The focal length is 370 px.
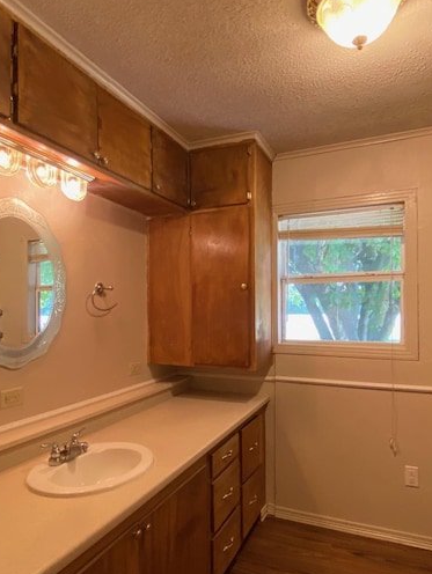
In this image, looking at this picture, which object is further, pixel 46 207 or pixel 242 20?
pixel 46 207

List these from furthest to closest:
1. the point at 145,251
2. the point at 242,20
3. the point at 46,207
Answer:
the point at 145,251
the point at 46,207
the point at 242,20

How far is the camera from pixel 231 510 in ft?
6.26

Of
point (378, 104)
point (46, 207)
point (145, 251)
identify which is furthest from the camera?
point (145, 251)

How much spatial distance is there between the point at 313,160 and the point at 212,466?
79.6 inches

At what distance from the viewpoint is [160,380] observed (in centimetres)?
248

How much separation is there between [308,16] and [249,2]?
0.22 metres

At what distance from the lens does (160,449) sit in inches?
61.6

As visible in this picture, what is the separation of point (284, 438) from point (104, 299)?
1544mm

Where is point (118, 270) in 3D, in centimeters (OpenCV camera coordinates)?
(-58, -9, 219)

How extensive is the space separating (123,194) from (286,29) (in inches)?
41.5

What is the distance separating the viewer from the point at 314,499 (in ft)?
8.02

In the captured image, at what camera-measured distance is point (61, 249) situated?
179 cm

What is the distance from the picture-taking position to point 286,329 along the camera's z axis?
2.66 meters

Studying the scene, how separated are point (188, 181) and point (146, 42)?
3.09ft

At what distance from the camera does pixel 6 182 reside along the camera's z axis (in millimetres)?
1529

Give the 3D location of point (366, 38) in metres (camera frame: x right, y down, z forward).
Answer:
(0.50, -0.82, 1.33)

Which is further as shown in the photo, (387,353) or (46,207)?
(387,353)

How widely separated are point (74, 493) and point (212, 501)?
2.59 ft

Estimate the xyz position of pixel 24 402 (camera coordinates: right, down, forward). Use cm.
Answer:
(-81, 50, 153)

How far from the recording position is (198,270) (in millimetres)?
2366

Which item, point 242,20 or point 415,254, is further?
point 415,254

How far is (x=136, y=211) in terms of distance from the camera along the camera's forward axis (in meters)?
2.35
